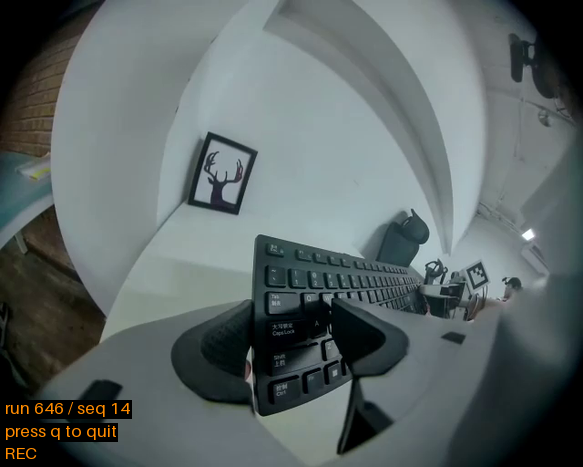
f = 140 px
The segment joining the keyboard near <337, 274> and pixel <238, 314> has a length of 4 in.
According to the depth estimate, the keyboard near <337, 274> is 5 in from the camera.
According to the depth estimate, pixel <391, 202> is 26 in from the camera.
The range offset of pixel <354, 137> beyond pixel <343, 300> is 13 in.
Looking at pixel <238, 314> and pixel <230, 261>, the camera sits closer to pixel <238, 314>.
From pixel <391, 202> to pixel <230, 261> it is 32 in.
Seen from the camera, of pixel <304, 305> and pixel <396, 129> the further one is pixel <396, 129>.
